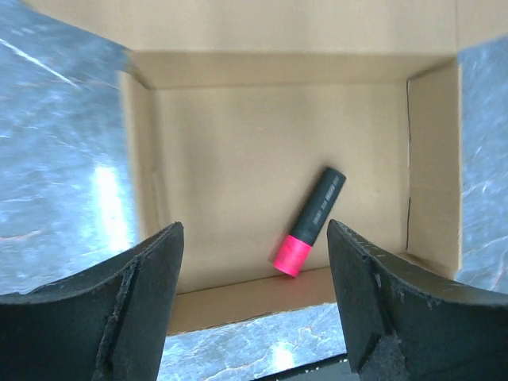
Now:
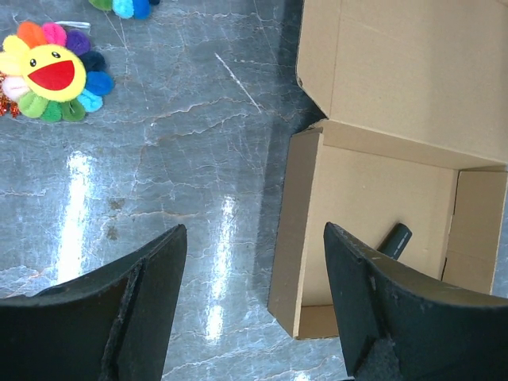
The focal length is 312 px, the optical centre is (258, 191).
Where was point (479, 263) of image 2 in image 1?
[444, 198]
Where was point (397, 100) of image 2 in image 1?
[226, 14]
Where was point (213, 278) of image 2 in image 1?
hidden
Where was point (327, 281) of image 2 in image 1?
[240, 264]
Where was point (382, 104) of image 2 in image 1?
[203, 27]
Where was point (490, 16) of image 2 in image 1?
out of view
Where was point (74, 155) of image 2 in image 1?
out of view
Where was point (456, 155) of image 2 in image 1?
[363, 62]
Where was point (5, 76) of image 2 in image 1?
out of view
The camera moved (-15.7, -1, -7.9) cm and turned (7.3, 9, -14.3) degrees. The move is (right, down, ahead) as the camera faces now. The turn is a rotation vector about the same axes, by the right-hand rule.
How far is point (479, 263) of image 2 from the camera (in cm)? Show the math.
In image 1: (444, 198)
Lens distortion: small
With the camera's turn undone = (444, 198) rotated by (-7.3, -9, 14.3) degrees = (374, 273)
Parallax in x = 374 − 479 = -105 px
Pixels from centre = 374 − 258 = 116 px
Depth = (focal length × move right − pixels from centre × move ahead) / parallax = (312 × (-15.7) − 116 × (-7.9)) / (-105) = (-4898.4 − (-916.4)) / (-105) = -3982 / (-105) = 37.9 cm
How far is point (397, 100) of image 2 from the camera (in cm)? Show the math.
In image 1: (226, 14)
Lens distortion: small
With the camera's turn undone = (226, 14) rotated by (-7.3, -9, 14.3) degrees = (218, 52)
Parallax in x = 218 − 397 = -179 px
Pixels from centre = 218 − 258 = -40 px
Depth = (focal length × move right − pixels from centre × move ahead) / parallax = (312 × (-15.7) − (-40) × (-7.9)) / (-179) = (-4898.4 − 316) / (-179) = -5214.4 / (-179) = 29.1 cm
